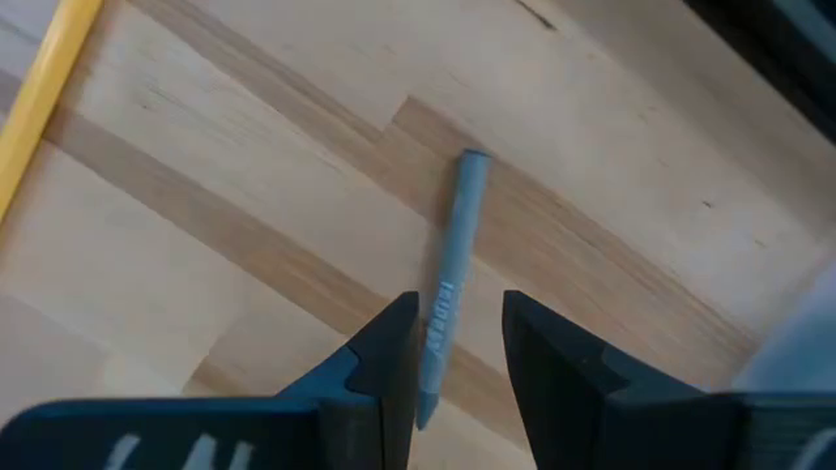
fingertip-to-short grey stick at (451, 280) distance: 0.7 in.
